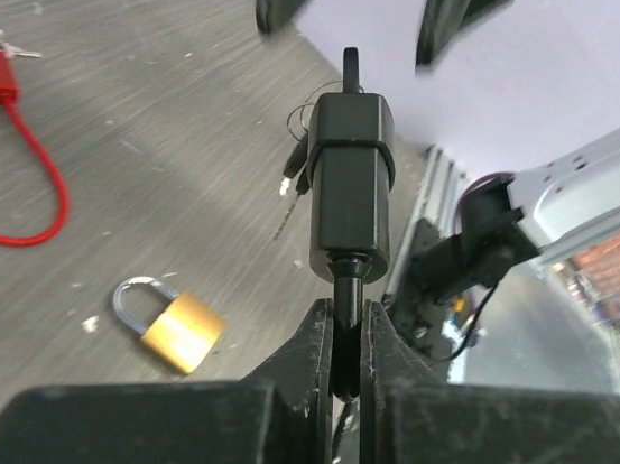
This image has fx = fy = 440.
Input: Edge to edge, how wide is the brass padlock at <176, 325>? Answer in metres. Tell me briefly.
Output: Edge to edge, the brass padlock at <176, 325> spans 0.042 metres.
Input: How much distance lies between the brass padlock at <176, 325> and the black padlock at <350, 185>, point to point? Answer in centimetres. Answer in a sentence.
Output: The straight-line distance between the brass padlock at <176, 325> and the black padlock at <350, 185> is 20.7 centimetres.
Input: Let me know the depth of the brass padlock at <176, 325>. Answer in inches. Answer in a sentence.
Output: The brass padlock at <176, 325> is at a depth of 11.3 inches.
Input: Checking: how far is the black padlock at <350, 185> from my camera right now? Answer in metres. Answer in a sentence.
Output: The camera is separated from the black padlock at <350, 185> by 0.127 metres.
